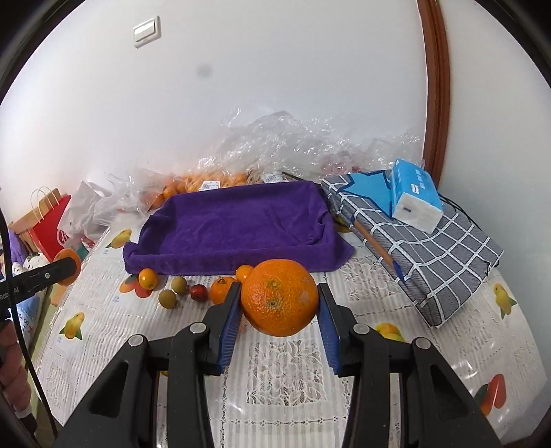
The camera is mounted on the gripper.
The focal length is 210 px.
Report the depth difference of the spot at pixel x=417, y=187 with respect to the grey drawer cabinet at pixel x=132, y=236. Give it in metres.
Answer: No grey drawer cabinet in view.
Locate the blue tissue pack with one point.
Answer: x=417, y=195
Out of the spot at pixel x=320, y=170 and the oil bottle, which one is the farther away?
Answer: Not in view.
